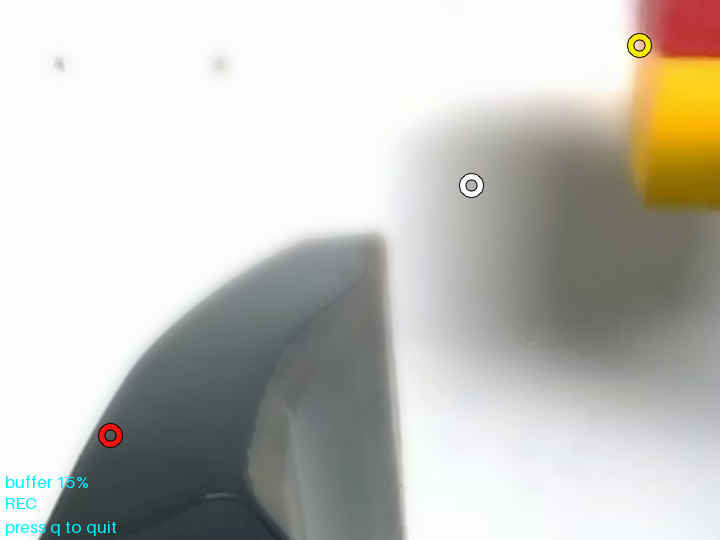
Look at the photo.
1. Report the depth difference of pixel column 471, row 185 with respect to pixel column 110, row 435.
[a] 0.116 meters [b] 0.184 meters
[b] 0.184 meters
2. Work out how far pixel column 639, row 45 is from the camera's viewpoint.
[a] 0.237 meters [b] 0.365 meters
[a] 0.237 meters
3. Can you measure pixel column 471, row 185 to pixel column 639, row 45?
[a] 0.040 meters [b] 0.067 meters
[b] 0.067 meters
